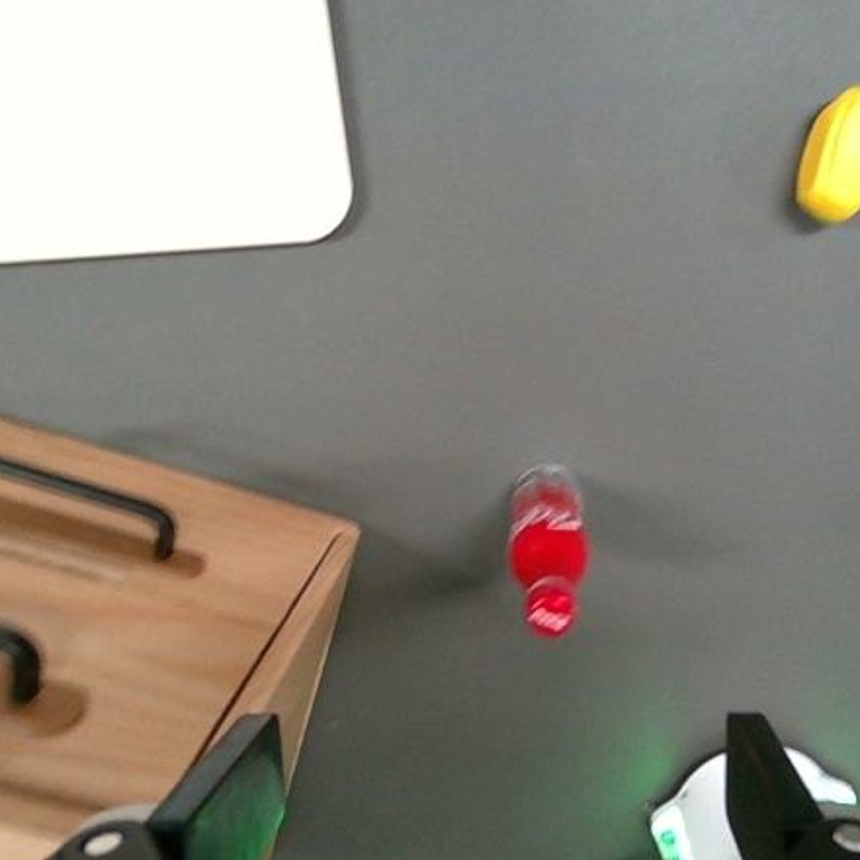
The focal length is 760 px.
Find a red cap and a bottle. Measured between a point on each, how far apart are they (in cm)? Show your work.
Red cap: at (548, 601), depth ≈ 42.2 cm
Bottle: at (548, 548), depth ≈ 46.8 cm
Difference in the image plane ≈ 2.5 cm
Depth difference = 46.8 - 42.2 = 4.6 cm
Straight-line distance = √(difference in the image plane² + depth difference²) = √(2.5² + 4.6²) = 5.2 cm
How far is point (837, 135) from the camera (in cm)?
47.3
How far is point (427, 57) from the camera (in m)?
0.486
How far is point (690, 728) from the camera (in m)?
0.675
